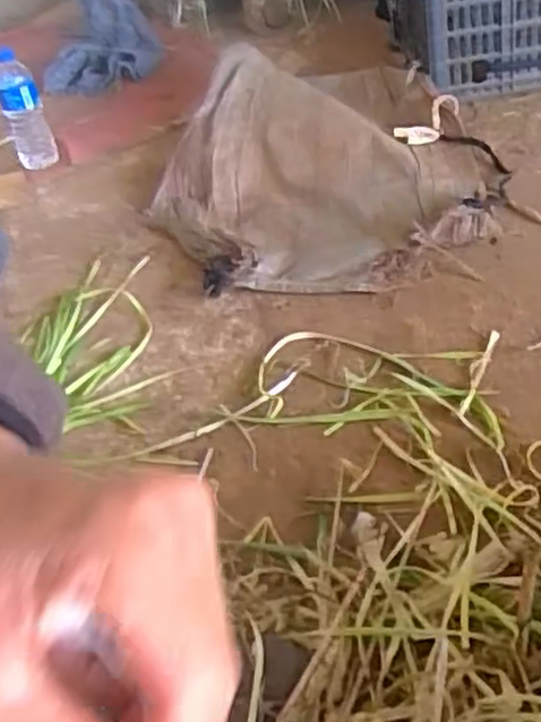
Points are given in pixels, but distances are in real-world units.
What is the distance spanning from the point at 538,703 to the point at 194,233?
0.741 metres

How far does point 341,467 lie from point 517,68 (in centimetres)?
89.8

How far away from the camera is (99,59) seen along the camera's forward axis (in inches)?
64.81

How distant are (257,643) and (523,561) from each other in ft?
0.723

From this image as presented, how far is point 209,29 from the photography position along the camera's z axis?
6.180ft

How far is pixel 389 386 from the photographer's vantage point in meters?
0.842

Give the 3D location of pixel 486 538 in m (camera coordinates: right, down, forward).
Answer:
(0.186, 0.150, 0.678)

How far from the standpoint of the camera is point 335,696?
0.597 meters

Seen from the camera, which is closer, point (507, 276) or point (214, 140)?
point (507, 276)

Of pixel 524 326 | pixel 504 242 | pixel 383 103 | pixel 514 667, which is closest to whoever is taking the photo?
pixel 514 667

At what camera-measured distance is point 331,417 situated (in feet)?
2.722

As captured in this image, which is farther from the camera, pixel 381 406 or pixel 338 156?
pixel 338 156

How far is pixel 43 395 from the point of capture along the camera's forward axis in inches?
11.55

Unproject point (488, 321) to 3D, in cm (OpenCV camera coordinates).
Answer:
(25.8, -4.5, 89.6)

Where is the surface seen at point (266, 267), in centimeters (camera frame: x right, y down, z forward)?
(-0.5, -12.4, 101.8)

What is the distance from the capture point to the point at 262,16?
1637mm

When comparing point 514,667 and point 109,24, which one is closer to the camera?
point 514,667

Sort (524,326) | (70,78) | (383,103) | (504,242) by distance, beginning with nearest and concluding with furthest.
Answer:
(524,326)
(504,242)
(383,103)
(70,78)

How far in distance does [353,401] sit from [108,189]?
2.266 feet

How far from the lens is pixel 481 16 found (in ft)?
4.068

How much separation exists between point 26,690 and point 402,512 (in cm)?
55.9

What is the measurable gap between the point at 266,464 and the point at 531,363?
0.994 ft

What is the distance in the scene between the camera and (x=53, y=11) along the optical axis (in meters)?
1.992
